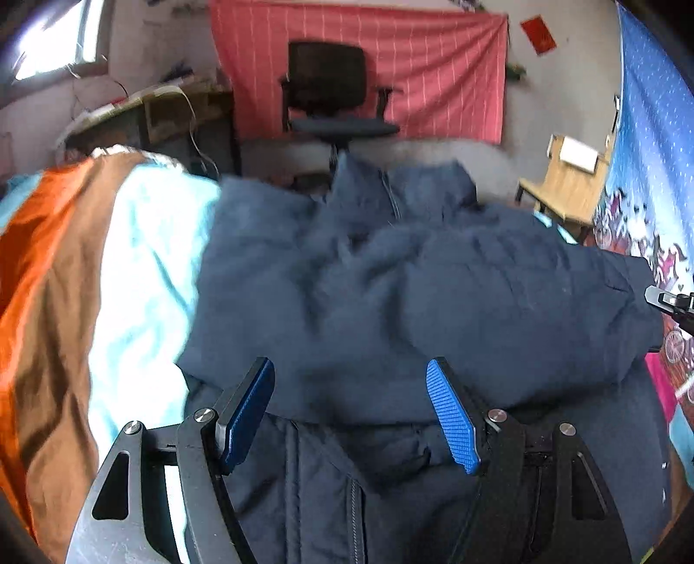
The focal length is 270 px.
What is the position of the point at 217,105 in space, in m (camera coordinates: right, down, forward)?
(-0.633, -0.922, 0.949)

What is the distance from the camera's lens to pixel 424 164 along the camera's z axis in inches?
64.96

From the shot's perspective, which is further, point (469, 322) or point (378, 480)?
point (469, 322)

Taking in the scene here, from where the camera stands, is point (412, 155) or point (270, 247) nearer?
point (270, 247)

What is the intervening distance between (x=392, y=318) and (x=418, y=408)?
6.4cm

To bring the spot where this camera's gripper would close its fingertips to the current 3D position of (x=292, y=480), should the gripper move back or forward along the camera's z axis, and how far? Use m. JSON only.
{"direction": "back", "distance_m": 0.027}

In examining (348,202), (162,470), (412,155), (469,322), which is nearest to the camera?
(162,470)

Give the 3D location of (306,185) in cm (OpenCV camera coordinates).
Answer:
(-22.2, -58.3, 134.9)

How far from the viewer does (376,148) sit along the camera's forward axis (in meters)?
1.560

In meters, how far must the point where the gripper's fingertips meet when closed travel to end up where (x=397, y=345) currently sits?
0.045

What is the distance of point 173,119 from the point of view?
57.7cm

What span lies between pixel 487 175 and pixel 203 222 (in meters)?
2.091

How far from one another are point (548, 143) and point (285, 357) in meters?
2.501

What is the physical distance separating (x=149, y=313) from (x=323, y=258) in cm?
15.9

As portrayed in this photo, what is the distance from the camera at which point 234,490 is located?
0.094 m

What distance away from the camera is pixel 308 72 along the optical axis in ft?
3.325

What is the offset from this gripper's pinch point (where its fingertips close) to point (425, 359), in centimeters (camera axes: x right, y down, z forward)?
(4.8, 0.6, 2.6)

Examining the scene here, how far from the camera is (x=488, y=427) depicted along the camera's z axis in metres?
0.068

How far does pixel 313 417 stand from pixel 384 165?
180.2 cm

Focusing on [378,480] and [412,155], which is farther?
[412,155]

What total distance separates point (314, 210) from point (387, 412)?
0.215m

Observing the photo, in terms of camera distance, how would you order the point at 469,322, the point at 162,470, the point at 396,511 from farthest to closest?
the point at 469,322, the point at 396,511, the point at 162,470

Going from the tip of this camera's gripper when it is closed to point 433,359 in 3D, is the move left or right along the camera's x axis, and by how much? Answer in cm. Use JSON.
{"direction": "right", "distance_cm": 3.8}

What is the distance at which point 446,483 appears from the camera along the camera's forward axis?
0.334 ft

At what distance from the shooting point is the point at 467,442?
0.216 ft

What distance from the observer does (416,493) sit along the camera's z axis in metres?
0.099

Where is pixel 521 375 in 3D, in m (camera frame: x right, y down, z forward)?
(0.112, 0.053, 0.139)
